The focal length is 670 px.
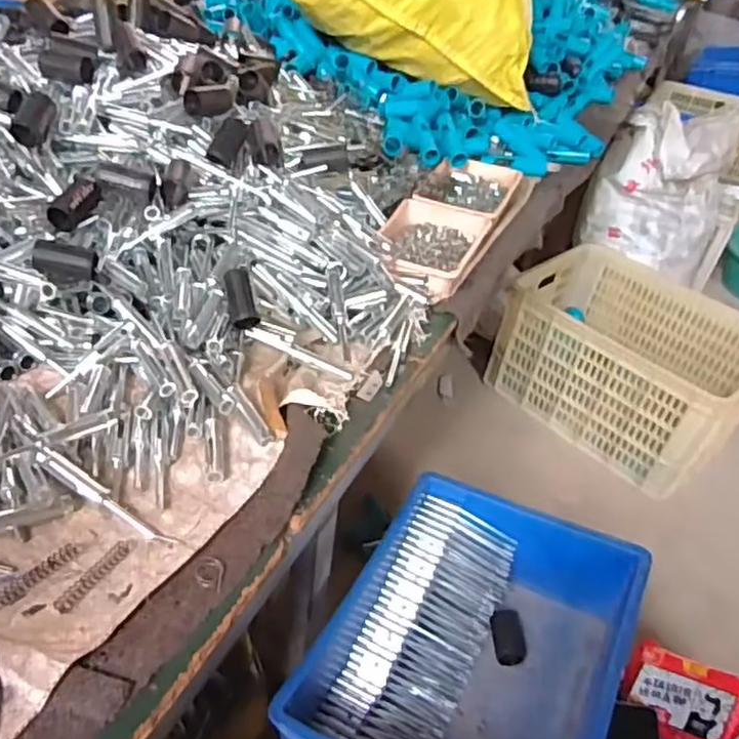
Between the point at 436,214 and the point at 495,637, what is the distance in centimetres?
65.3

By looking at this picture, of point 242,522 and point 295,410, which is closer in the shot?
point 242,522

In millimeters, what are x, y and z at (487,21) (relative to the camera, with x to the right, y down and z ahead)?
(215, -655, 1366)

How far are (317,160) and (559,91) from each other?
34.83 inches

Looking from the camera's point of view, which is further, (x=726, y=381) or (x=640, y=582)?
(x=726, y=381)

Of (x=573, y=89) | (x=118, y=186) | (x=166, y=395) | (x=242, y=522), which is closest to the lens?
(x=242, y=522)

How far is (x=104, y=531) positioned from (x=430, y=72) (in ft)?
3.885

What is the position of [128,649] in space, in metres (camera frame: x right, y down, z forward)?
(-0.189, 0.219, 0.485)

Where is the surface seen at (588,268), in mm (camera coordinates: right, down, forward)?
(624, -280, 2033)

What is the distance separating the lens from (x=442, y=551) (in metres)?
0.867

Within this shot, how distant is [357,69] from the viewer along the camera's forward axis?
141.6 centimetres

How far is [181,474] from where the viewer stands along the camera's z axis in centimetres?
63.3

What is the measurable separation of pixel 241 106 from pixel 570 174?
73.6 centimetres

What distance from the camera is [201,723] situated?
32.71 inches

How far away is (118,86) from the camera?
915mm

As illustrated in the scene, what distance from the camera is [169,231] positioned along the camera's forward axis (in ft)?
2.690

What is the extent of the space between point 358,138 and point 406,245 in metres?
0.234

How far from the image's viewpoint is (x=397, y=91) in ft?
4.569

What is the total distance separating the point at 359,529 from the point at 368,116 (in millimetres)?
840

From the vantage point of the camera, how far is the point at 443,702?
791mm

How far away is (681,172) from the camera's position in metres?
1.934

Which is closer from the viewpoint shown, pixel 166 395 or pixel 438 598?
pixel 166 395

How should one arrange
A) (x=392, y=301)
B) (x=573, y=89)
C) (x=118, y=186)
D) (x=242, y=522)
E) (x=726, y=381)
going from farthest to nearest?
1. (x=726, y=381)
2. (x=573, y=89)
3. (x=392, y=301)
4. (x=118, y=186)
5. (x=242, y=522)
